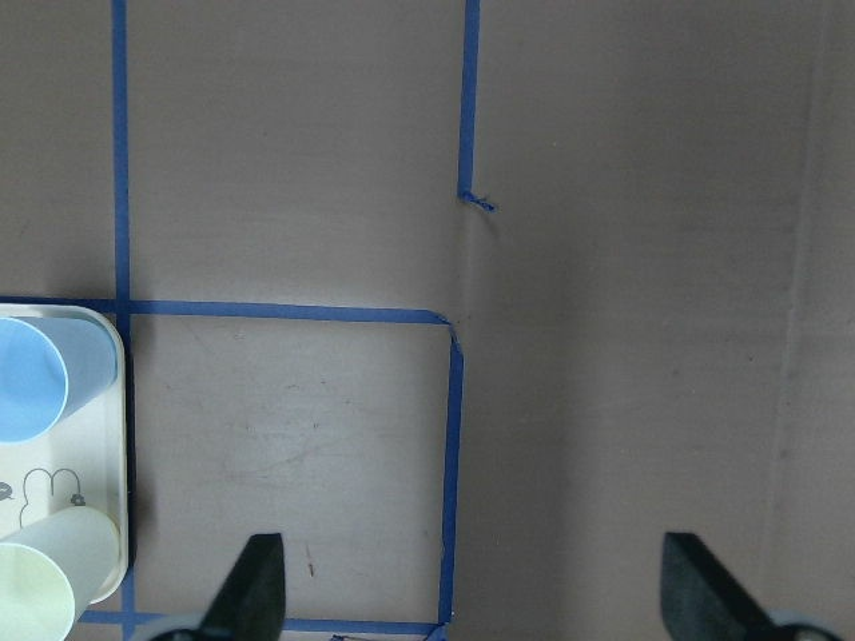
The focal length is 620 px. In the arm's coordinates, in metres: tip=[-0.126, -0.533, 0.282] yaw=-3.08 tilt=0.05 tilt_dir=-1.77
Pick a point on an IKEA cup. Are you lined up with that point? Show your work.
IKEA cup: at (51, 383)
Where the gripper would land: (446, 376)
Gap right in the image ≈ -0.281 m
Gap up in the image ≈ 0.001 m
Image right, in the arm's axes = (cos(yaw), sin(yaw)) = (cos(-3.08), sin(-3.08)) = (-0.998, -0.062)
Image up, in the arm's axes = (-sin(yaw), cos(yaw)) = (0.062, -0.998)
Move = gap right · image right + gap up · image up = -0.281 · (-0.998, -0.062) + 0.001 · (0.062, -0.998) = (0.281, 0.016) m
Target = tip + move = (-0.126, -0.533) + (0.281, 0.016) = (0.155, -0.517) m
Length of the move = √(0.281² + 0.016²) = 0.281 m
Lined up (within 0.02 m)? 0.281 ≥ 0.02, so no
